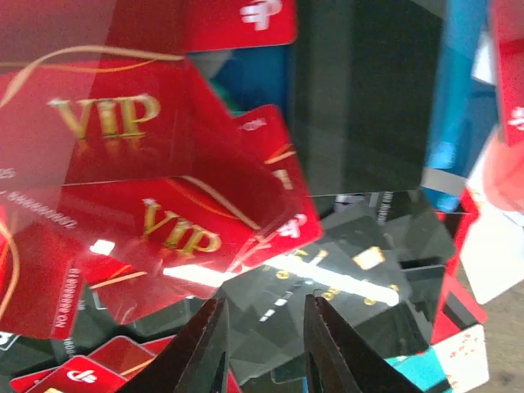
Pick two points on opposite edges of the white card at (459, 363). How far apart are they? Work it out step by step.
Real size ≈ 2.9 cm
Edge pixels: (444, 371), (486, 351)
Size in the image = √((486 - 444)² + (371 - 351)²) = 47 px
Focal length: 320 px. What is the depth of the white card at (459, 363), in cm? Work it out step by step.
Distance = focal length · real size / size in the image = 320 · 2.9 / 47 = 19.7 cm
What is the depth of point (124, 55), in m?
0.091
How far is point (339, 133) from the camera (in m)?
0.114
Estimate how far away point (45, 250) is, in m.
0.108
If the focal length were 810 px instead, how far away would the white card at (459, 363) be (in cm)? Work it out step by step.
Distance = focal length · real size / size in the image = 810 · 2.9 / 47 = 50.0 cm
